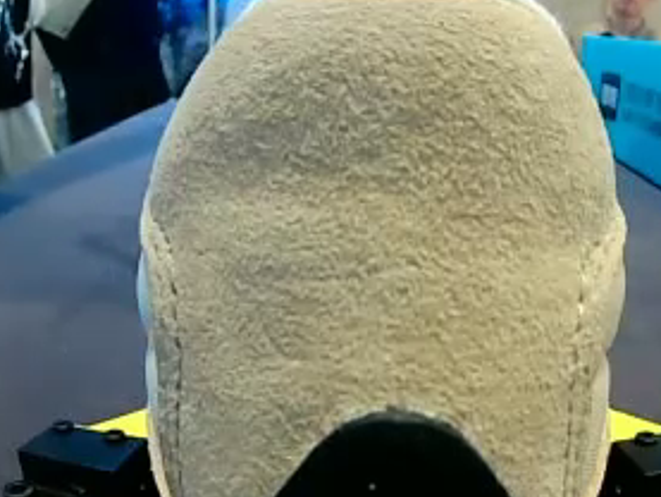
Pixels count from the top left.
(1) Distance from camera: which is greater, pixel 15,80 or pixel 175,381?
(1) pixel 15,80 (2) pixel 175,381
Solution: 1
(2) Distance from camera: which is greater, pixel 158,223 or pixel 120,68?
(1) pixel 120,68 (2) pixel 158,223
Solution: 1
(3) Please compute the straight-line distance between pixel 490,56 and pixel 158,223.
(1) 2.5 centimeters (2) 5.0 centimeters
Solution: 2
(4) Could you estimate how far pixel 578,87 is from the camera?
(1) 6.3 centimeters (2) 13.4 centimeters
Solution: 1
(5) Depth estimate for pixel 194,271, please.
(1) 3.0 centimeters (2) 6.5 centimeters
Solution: 2
